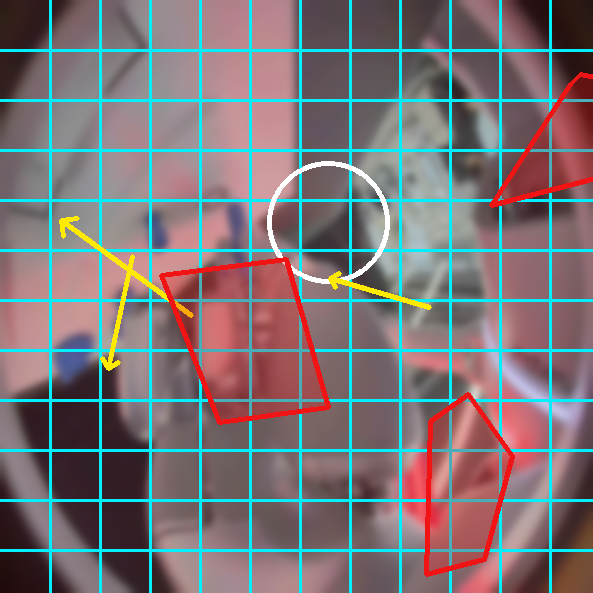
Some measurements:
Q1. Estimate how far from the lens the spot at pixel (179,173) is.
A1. 8.1 cm.

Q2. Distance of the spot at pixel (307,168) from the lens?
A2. 18.3 cm.

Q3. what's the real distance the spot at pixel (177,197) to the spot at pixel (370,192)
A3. 371.4 cm.

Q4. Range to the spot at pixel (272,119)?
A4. 9.3 cm.

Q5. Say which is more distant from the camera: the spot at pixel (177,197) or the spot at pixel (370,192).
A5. The spot at pixel (370,192).

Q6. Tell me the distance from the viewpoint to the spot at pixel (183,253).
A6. 15.6 cm.

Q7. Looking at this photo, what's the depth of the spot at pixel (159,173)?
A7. 7.0 cm.

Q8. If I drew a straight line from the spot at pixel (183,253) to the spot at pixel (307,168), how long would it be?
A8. 16.4 cm.

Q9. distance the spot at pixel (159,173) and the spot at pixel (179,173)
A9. 1.3 cm.

